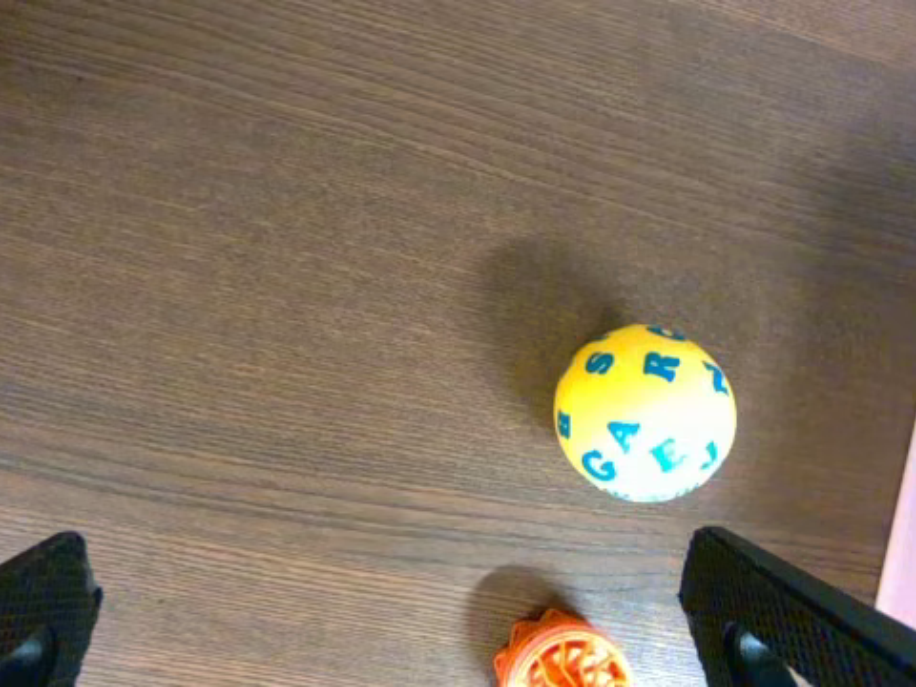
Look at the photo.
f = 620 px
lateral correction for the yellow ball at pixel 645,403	right
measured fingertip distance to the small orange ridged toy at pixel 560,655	0.182 meters
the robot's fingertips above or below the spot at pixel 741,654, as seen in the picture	above
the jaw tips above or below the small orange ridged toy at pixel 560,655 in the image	above
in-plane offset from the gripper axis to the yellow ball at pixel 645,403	0.086 meters right, 0.039 meters down
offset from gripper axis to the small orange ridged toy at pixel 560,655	0.065 meters right, 0.143 meters down
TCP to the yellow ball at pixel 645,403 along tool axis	0.110 meters
